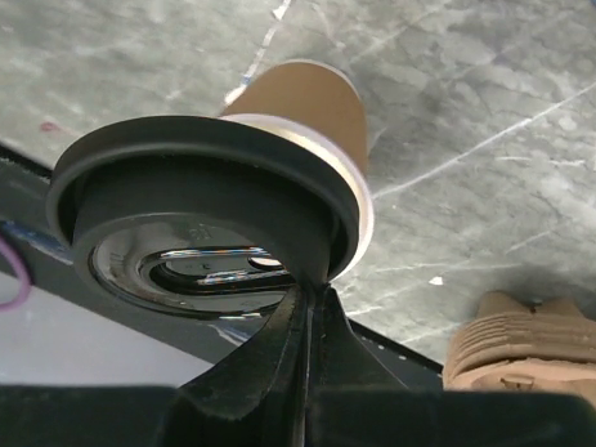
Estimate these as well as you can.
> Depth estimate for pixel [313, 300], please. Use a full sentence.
Relative to the camera, pixel [313, 300] sits at a depth of 132 mm.
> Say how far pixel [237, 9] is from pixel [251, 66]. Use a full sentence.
The direct distance between pixel [237, 9] and pixel [251, 66] works out to 29 mm.
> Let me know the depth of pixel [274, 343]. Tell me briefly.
The image puts pixel [274, 343] at a depth of 100 mm.
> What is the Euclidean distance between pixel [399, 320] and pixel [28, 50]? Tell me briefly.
The estimated distance from pixel [28, 50] to pixel [399, 320] is 293 mm.
